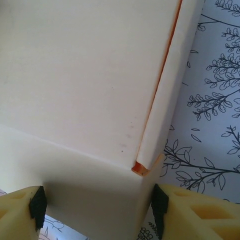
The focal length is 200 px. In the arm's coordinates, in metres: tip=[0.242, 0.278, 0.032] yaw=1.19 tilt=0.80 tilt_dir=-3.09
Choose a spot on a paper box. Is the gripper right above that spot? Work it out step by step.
Paper box: pixel (65, 75)
Where the gripper would land: (99, 194)
Offset right in the image ≈ -0.009 m
Offset up in the image ≈ 0.057 m
Image right, in the arm's axes = (cos(yaw), sin(yaw)) = (cos(1.19), sin(1.19)) = (0.372, 0.928)
Image up, in the arm's axes = (-sin(yaw), cos(yaw)) = (-0.928, 0.372)
Move = offset right · image right + offset up · image up = -0.009 · (0.372, 0.928) + 0.057 · (-0.928, 0.372) = (-0.056, 0.013) m
Goal = tip + move = (0.242, 0.278) + (-0.056, 0.013) = (0.186, 0.291) m
Length of the move = √((-0.056)² + 0.013²) = 0.057 m
Lined up (within 0.02 m)? 0.057 ≥ 0.02, so no
